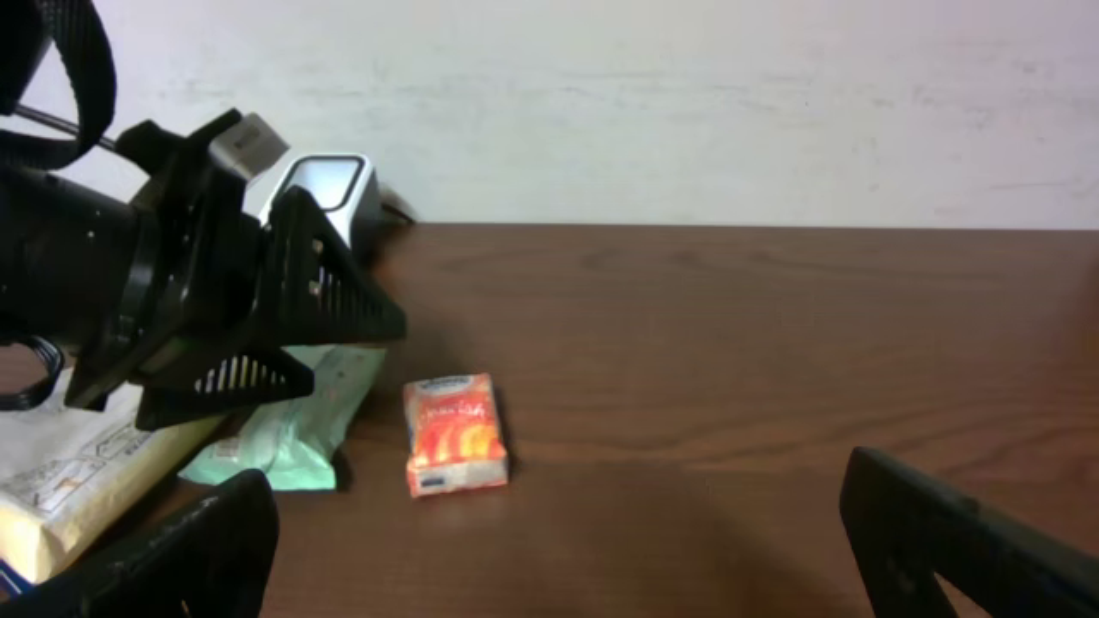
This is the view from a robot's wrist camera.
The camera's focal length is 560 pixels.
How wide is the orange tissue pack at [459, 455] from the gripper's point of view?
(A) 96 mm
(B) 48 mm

(B)

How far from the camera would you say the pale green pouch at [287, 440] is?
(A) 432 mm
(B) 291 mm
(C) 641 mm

(B)

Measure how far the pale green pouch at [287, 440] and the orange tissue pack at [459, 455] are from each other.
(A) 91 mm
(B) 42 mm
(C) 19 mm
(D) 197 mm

(A)

